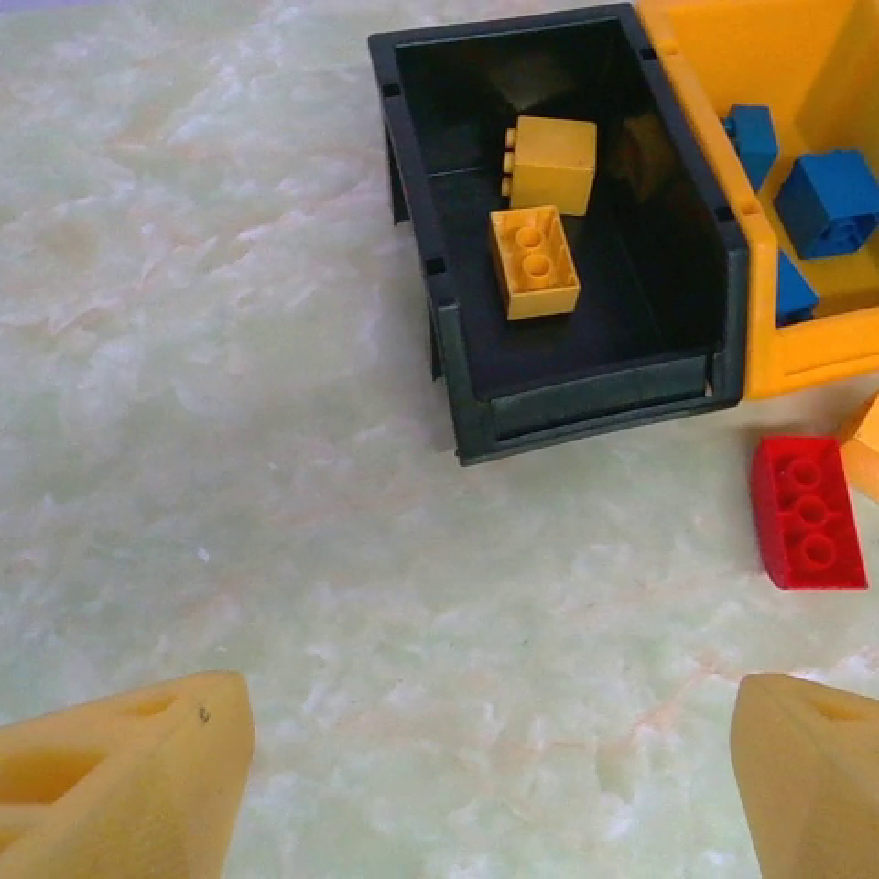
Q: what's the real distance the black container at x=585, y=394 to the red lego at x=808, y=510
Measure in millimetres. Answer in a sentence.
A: Taking depth into account, the black container at x=585, y=394 and the red lego at x=808, y=510 are 104 millimetres apart.
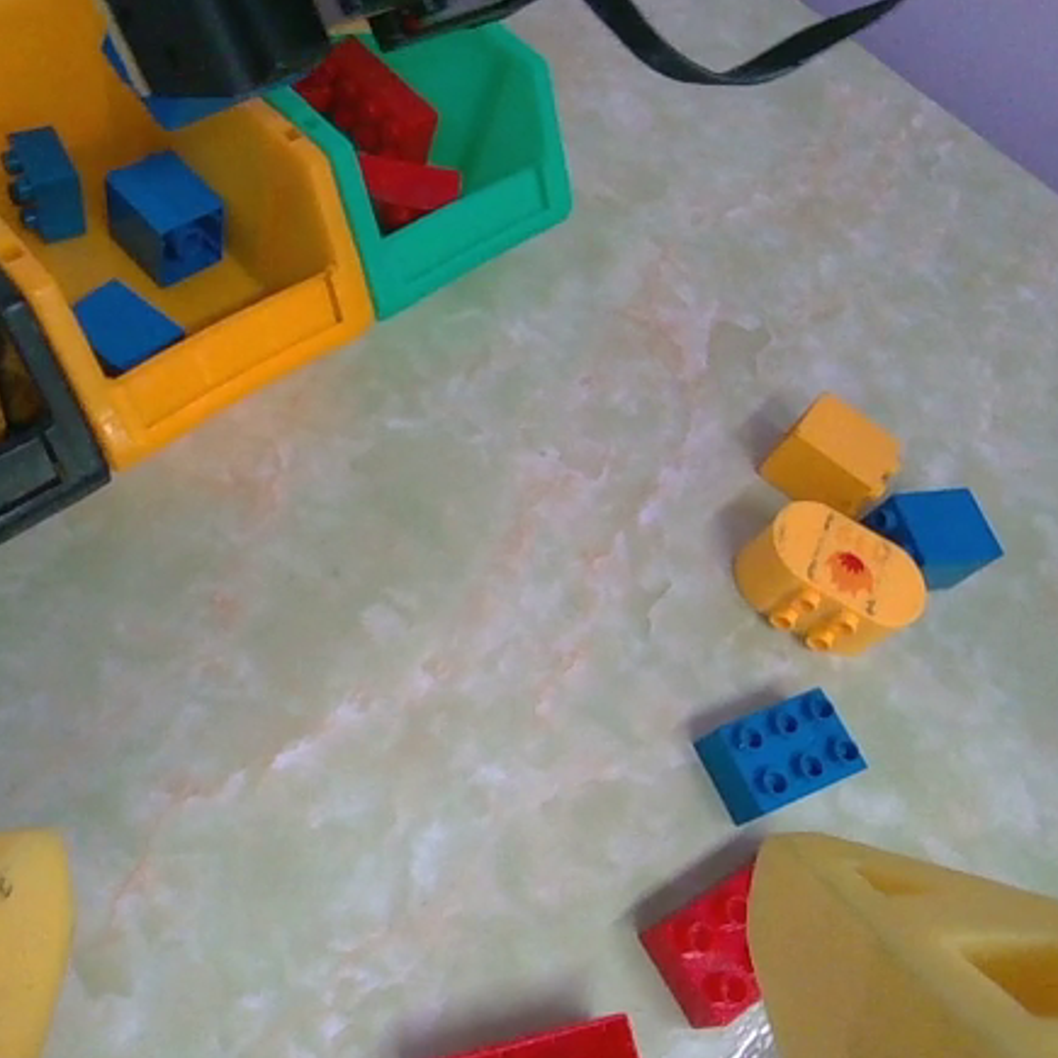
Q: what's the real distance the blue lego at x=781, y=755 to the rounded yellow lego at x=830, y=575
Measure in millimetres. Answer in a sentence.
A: Taking depth into account, the blue lego at x=781, y=755 and the rounded yellow lego at x=830, y=575 are 72 millimetres apart.
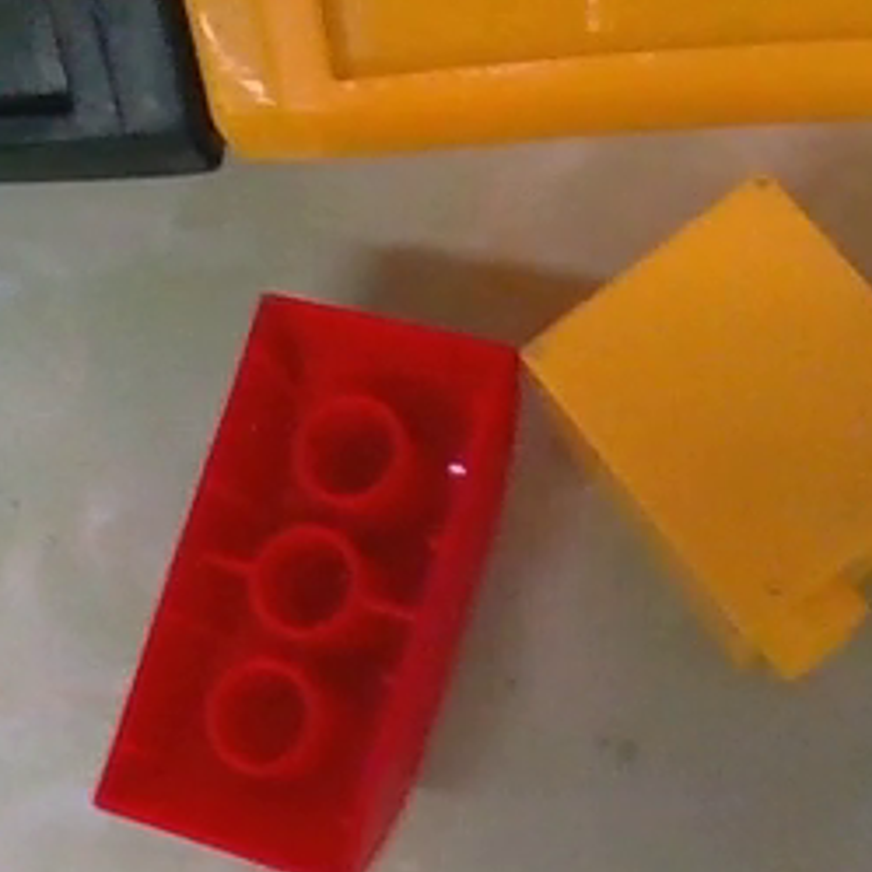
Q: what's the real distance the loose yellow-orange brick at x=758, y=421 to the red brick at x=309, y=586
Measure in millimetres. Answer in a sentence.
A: Taking depth into account, the loose yellow-orange brick at x=758, y=421 and the red brick at x=309, y=586 are 54 millimetres apart.
